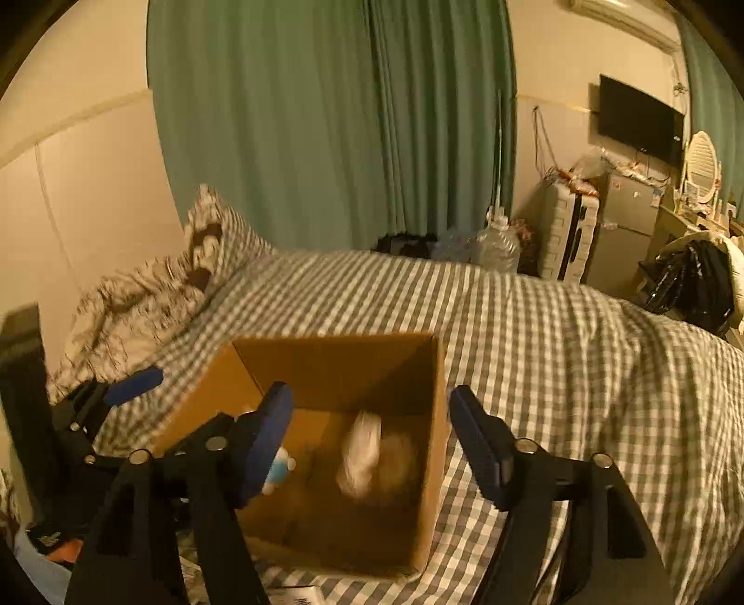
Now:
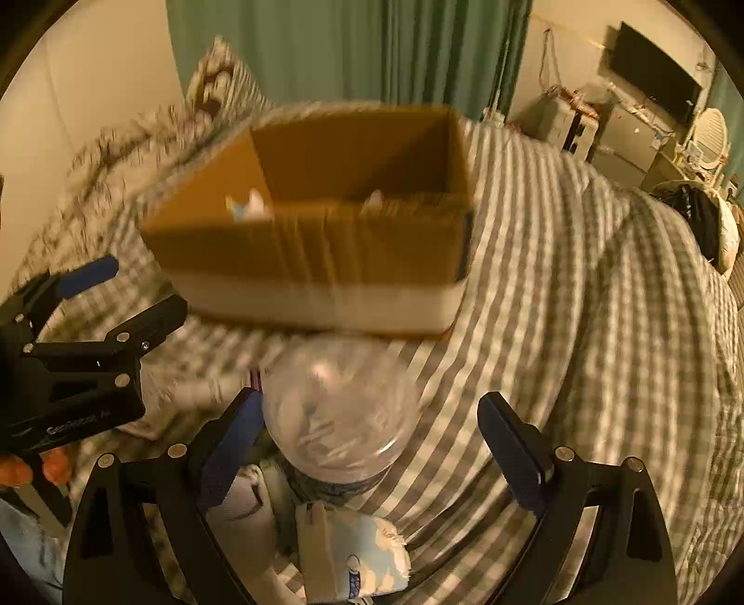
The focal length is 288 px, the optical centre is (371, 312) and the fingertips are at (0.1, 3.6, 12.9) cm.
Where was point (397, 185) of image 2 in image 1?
[385, 406]
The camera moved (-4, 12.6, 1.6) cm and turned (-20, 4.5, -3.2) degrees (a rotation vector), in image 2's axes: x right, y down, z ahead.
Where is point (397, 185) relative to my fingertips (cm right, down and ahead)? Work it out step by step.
In image 1: (385, 406)
Lens distortion: too large to triangulate
Estimated depth ~ 28.2 cm
Right of the camera ~ 2.8 cm
Down from the camera ~ -13.4 cm
Offset = (right, down, depth) - fingertips = (2.8, -13.4, 28.2) - (0.1, 3.6, 12.9) = (2.7, -17.0, 15.3) cm
Would closing now pinch that exact spot? no
